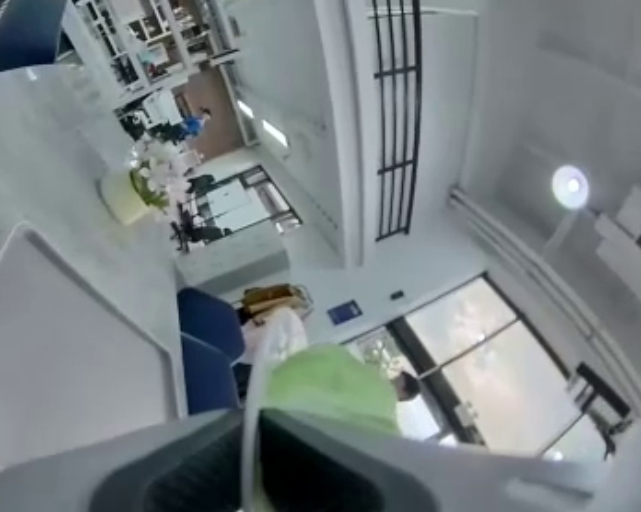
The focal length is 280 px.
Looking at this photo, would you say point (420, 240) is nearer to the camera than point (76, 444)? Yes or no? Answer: no
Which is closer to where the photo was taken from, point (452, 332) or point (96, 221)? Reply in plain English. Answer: Point (96, 221) is the nearer one.
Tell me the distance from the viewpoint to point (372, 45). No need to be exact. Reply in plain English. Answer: It's about 2.9m away.
